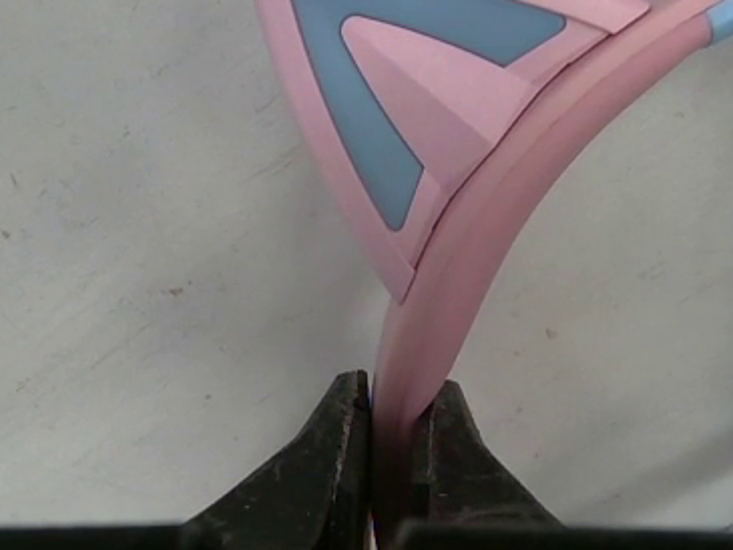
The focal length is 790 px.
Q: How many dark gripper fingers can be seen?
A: Two dark gripper fingers can be seen.
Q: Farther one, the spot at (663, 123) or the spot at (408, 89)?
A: The spot at (663, 123)
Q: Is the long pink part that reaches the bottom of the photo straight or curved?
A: It is curved, bending up towards the upper right.
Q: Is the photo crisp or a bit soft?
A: The photo is a bit soft, with fine details slightly blurred.
